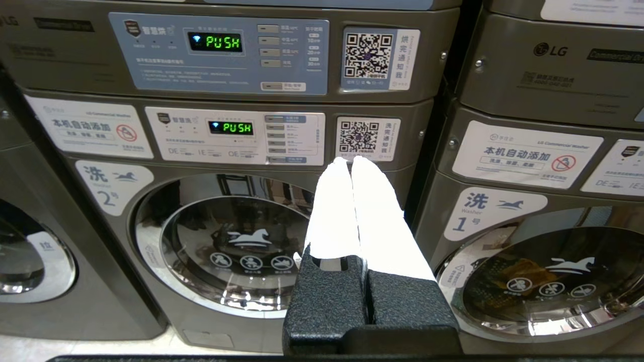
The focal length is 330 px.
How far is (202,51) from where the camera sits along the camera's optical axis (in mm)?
443

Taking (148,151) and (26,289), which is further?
(26,289)

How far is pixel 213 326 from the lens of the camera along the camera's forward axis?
1035mm

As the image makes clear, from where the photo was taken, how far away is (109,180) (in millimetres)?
626

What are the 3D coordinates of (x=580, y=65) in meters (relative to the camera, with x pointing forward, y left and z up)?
(0.419, -0.331, 0.149)

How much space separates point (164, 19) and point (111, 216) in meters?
0.475

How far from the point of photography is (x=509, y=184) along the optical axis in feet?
1.852

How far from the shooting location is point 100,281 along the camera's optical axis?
2.999 ft

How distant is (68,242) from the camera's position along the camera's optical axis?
2.595 feet

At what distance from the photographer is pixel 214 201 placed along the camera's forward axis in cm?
67.1

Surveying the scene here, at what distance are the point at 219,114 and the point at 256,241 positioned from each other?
0.344 metres

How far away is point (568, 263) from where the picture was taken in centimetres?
71.2

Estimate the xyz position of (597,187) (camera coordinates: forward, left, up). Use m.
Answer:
(0.544, -0.459, -0.011)

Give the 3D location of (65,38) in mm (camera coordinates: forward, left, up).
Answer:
(441, 349, 194)

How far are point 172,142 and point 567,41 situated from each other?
58.5cm

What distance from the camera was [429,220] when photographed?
0.675 m

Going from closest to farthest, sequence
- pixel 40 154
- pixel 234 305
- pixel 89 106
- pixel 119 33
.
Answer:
1. pixel 119 33
2. pixel 89 106
3. pixel 40 154
4. pixel 234 305

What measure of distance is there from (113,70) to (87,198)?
41.8 cm

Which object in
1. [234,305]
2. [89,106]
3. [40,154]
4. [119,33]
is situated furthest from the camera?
[234,305]

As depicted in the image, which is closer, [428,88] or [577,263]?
[428,88]

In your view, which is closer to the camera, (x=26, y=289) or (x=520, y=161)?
(x=520, y=161)

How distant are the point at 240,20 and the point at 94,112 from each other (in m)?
0.298

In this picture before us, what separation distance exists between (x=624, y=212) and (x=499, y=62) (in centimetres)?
39.7
